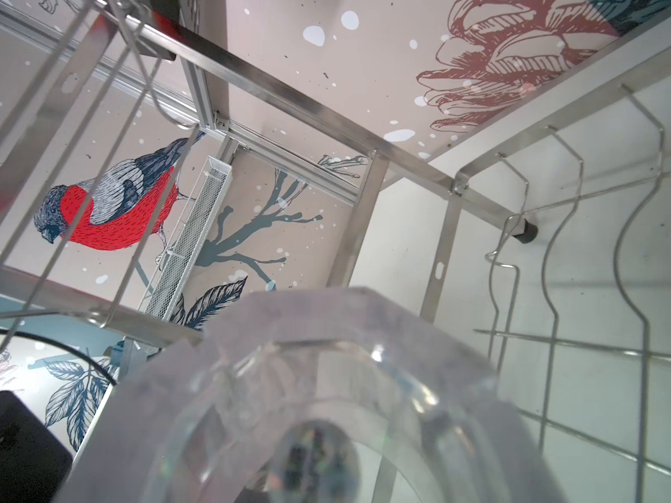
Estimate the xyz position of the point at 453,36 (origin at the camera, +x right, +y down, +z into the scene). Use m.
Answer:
(0.132, -0.226, 0.319)

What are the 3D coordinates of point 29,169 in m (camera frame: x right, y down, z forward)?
(-0.158, -0.040, 0.139)

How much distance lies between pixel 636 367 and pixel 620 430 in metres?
0.031

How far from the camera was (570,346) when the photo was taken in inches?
7.16

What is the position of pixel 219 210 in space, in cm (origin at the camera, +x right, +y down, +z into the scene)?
(-28.7, -9.6, 68.5)

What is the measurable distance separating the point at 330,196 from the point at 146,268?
0.474m

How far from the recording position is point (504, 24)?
28.9cm

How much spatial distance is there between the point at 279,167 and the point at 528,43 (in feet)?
1.801

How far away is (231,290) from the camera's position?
684 mm

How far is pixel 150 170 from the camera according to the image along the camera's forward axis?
643mm

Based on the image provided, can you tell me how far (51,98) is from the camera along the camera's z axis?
14.4 centimetres

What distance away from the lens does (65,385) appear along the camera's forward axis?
0.577 meters

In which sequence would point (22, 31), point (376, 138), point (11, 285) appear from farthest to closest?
point (22, 31) > point (376, 138) > point (11, 285)

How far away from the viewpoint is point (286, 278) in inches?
28.49

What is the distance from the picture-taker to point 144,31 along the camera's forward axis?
0.172 meters

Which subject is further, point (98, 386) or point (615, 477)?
point (98, 386)

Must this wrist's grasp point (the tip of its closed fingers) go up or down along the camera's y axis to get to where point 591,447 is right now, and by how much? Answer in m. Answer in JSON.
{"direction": "down", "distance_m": 0.049}

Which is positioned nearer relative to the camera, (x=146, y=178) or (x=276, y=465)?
(x=276, y=465)

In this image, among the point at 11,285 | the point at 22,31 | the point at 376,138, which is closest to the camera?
the point at 11,285

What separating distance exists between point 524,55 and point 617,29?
2.77 inches

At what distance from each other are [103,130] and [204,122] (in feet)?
0.755

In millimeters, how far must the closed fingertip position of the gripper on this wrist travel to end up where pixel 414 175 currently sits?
167

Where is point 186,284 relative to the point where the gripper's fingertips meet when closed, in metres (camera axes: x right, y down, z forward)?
(-0.348, 0.023, 0.561)

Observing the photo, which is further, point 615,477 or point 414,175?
point 414,175

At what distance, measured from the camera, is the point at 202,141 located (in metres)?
0.679

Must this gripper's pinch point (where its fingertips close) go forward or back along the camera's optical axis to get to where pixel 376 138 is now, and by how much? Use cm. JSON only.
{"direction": "forward", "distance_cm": 11.0}

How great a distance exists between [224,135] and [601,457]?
0.752m
